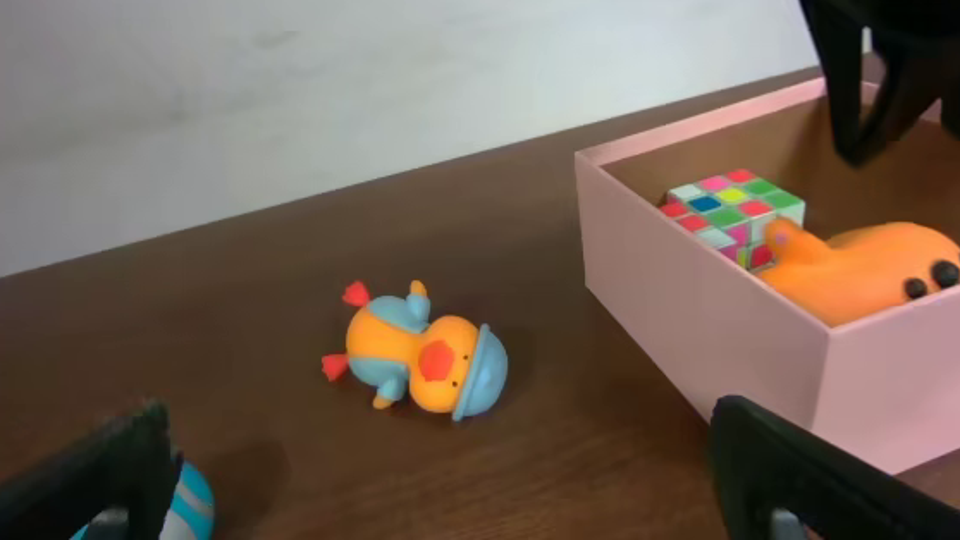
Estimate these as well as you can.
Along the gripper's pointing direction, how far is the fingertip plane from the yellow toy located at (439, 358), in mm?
162mm.
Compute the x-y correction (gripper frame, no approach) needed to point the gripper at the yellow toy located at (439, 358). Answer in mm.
Left 4mm, down 115mm.
